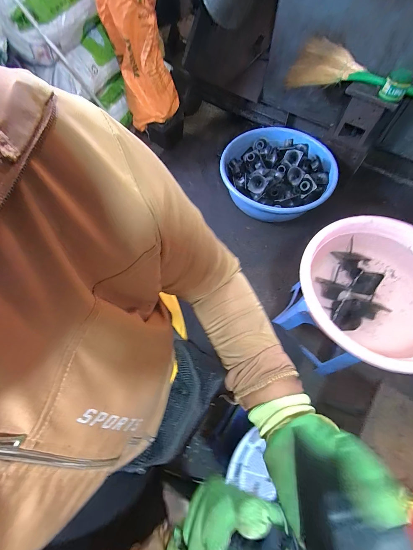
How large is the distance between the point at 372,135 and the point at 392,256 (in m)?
1.096

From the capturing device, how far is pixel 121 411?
0.196m

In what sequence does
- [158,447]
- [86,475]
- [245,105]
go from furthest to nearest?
1. [245,105]
2. [158,447]
3. [86,475]

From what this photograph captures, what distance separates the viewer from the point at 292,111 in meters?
1.592

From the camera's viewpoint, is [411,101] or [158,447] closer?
[158,447]

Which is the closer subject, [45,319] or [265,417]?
[45,319]

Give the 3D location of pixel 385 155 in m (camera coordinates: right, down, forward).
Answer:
(1.126, -0.754, 1.483)

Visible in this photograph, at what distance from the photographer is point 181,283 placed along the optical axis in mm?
249

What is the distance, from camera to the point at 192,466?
945mm

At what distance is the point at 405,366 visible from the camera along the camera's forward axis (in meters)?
0.543

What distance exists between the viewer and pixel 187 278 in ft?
0.815

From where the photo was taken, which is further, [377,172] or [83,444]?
[377,172]

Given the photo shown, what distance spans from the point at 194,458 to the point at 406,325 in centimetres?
91.1

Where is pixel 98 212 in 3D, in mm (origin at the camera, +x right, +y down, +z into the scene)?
(-67, -38, 145)

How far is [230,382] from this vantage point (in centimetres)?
28.5

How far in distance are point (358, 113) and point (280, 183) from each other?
0.503m

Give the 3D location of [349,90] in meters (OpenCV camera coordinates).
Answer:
(0.717, -0.925, 1.177)

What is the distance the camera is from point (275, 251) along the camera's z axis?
1352mm

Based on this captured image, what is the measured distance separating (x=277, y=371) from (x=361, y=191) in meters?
1.912

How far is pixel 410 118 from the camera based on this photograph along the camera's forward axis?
1258 mm

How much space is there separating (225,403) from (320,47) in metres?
1.821

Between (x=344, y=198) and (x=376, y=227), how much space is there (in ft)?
4.140

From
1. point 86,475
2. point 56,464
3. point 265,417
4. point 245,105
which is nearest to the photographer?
point 56,464
